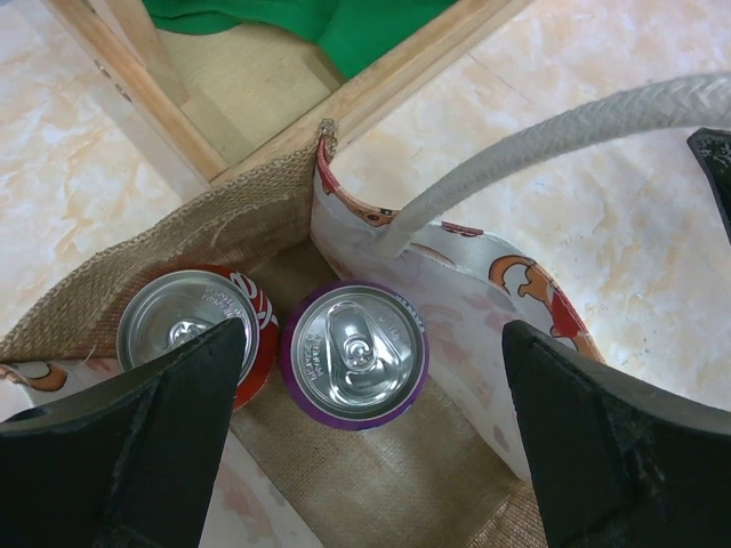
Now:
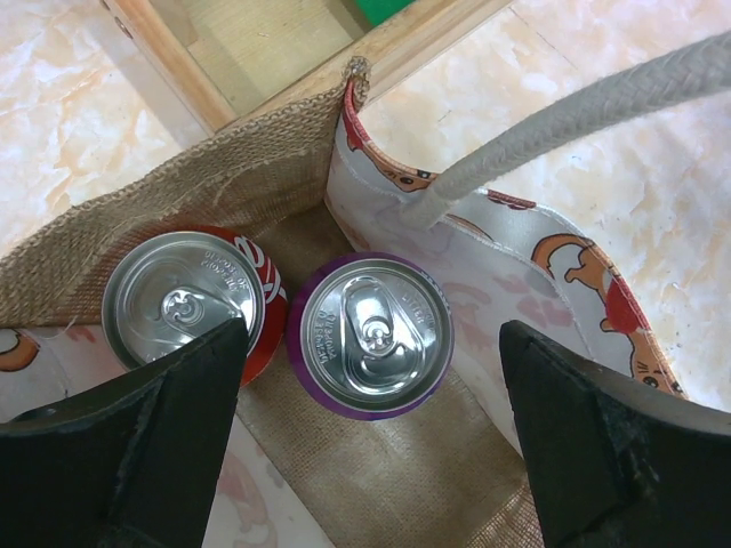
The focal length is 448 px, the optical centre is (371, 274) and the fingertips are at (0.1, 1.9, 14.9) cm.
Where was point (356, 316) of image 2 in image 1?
[339, 337]
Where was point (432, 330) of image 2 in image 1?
[407, 346]
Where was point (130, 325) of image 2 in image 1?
[141, 355]
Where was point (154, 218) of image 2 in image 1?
[161, 260]
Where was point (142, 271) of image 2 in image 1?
[150, 306]
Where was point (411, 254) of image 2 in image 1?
[389, 279]
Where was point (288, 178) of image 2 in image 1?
[275, 219]
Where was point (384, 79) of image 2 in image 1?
[358, 125]
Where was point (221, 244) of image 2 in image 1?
[218, 280]
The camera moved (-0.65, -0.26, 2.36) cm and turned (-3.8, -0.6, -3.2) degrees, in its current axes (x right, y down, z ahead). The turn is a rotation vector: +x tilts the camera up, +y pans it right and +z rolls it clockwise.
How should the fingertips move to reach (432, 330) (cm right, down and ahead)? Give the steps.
In image 1: (407, 346)
Lens distortion: small
Without the rotation = (407, 346) rotated by (3.8, 0.6, 3.2) degrees = (408, 318)
Disparity in x = 408 - 432 = -24 px
Pixels from centre = 408 - 371 = 37 px
Depth = (focal length * move right - pixels from centre * move ahead) / disparity = (448 * (-0.65) - 37 * 2.36) / (-24) = (-291.2 - 87.32) / (-24) = -378.52 / (-24) = 15.8 cm
Right of the camera = (x - centre x) * depth / focal length = (432 - 371) * 15.8 / 448 = 2.2 cm
Down from the camera = (y - centre y) * depth / focal length = (330 - 274) * 15.8 / 448 = 2.0 cm
Offset = (right, down, depth) - fingertips = (2.2, 2.0, 15.8) - (0.1, 1.9, 14.9) = (2.1, 0.1, 0.9) cm
Between the fingers? maybe
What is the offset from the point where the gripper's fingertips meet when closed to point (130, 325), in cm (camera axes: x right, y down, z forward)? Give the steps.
In image 1: (141, 355)
Lens distortion: small
Without the rotation = (141, 355) rotated by (3.8, 0.6, 3.2) degrees = (146, 312)
Disparity in x = 146 - 130 = 16 px
Pixels from centre = 146 - 371 = -225 px
Depth = (focal length * move right - pixels from centre * move ahead) / disparity = (448 * (-0.65) - (-225) * 2.36) / 16 = (-291.2 - (-531)) / 16 = 239.8 / 16 = 15.0 cm
Right of the camera = (x - centre x) * depth / focal length = (130 - 371) * 15.0 / 448 = -8.1 cm
Down from the camera = (y - centre y) * depth / focal length = (325 - 274) * 15.0 / 448 = 1.7 cm
Offset = (right, down, depth) - fingertips = (-8.1, 1.7, 15.0) - (0.1, 1.9, 14.9) = (-8.2, -0.2, 0.1) cm
Between the fingers? no
